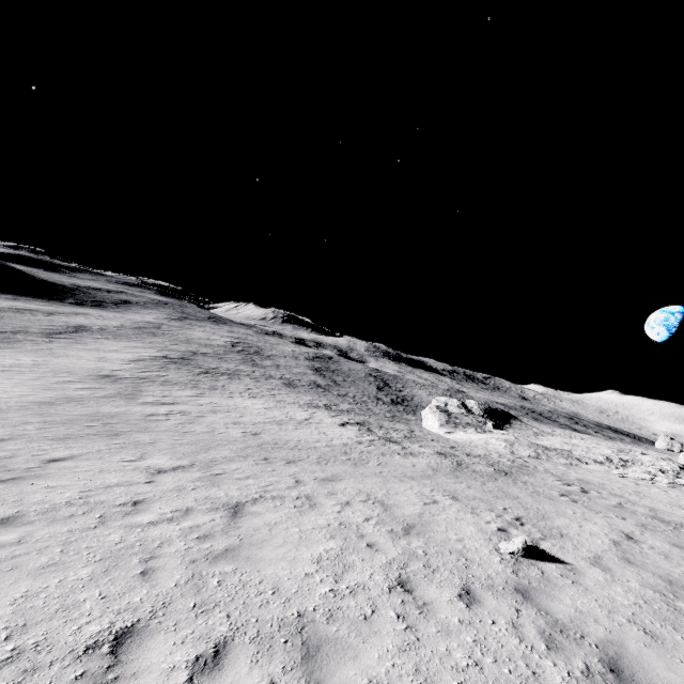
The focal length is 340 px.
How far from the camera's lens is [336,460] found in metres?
14.5

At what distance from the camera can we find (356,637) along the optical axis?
4480 mm

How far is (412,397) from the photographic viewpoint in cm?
7444

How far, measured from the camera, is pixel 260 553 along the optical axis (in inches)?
247

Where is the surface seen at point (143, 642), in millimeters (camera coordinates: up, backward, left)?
(-3491, -3969, 2301)

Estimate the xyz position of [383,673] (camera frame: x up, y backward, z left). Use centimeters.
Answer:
(-385, -396, -48)

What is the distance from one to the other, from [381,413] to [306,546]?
42.2 meters

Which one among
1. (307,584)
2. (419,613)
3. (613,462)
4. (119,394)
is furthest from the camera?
(613,462)

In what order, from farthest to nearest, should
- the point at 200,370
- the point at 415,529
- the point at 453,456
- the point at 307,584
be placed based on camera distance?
the point at 200,370, the point at 453,456, the point at 415,529, the point at 307,584

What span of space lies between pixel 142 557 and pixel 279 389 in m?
40.4

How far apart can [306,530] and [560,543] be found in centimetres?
648

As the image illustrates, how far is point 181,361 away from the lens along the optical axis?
1986 inches

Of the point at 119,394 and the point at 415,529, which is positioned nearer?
the point at 415,529

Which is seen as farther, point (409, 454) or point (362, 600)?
point (409, 454)

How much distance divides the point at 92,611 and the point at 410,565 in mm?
5055

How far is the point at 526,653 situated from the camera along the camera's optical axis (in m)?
4.59

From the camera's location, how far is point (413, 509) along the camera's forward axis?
9734 millimetres

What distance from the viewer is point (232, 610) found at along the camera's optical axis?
4.68m

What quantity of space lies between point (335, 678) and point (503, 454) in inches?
1111

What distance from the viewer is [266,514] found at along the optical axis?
798cm

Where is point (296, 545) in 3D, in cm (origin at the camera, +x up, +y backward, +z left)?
(-400, -672, 89)

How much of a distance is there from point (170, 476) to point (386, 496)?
6343 millimetres
